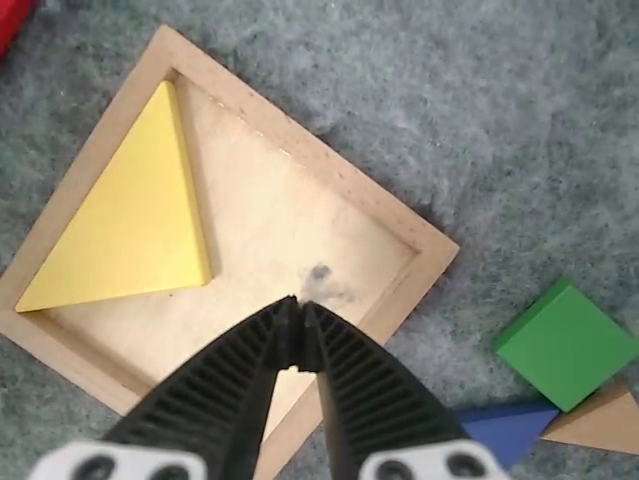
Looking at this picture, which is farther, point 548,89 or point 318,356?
point 548,89

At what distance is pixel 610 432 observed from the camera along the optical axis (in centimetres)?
16.6

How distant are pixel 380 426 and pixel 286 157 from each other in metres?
0.104

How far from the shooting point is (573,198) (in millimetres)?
161

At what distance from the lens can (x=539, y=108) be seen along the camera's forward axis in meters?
0.160

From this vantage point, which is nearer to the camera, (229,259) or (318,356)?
(318,356)

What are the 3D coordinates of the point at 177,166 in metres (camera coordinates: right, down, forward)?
(-0.054, -0.026, 0.160)

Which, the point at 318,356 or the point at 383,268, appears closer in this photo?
the point at 318,356

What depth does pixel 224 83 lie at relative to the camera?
156 millimetres

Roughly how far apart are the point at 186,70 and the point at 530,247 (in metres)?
0.136

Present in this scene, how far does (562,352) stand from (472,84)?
0.101 metres

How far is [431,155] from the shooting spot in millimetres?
164

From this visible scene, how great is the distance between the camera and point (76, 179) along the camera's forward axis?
0.527 feet

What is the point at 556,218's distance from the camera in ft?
0.529

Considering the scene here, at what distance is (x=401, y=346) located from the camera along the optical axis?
0.566 ft

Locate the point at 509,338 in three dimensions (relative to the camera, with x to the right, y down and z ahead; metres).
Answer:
(0.065, 0.035, 0.163)

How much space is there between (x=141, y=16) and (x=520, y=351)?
18.3 cm

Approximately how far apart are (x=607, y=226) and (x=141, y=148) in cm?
16.8

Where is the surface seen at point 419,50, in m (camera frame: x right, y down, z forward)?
(0.032, -0.067, 0.161)

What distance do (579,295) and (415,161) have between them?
7.4 centimetres

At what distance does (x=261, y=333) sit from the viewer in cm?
11.5
